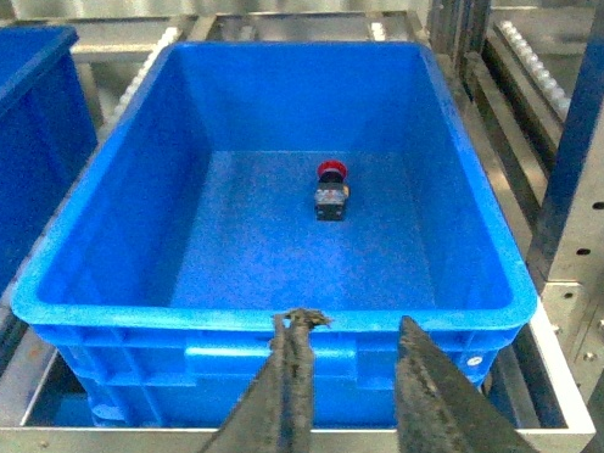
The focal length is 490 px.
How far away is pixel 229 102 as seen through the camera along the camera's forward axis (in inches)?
26.78

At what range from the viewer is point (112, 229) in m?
0.427

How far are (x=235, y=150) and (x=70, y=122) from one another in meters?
0.229

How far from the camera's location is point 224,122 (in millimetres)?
698

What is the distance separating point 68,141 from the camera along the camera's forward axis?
2.188 feet

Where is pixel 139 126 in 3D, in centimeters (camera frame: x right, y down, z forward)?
(-16.5, -10.2, 49.4)

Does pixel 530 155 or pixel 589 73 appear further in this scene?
pixel 530 155

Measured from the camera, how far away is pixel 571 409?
37.5cm

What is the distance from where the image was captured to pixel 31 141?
0.582 meters

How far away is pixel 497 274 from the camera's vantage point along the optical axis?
0.324 meters

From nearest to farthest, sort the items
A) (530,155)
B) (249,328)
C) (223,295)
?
(249,328) → (223,295) → (530,155)

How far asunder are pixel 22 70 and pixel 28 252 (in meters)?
0.211

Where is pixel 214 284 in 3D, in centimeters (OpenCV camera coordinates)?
(-9.6, 6.4, 53.8)

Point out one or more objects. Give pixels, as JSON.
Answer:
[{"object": "box", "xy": [277, 306]}]

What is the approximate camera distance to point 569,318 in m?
0.472

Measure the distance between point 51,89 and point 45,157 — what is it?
8.8cm

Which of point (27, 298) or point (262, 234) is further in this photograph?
point (262, 234)

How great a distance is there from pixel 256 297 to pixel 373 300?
4.89 inches
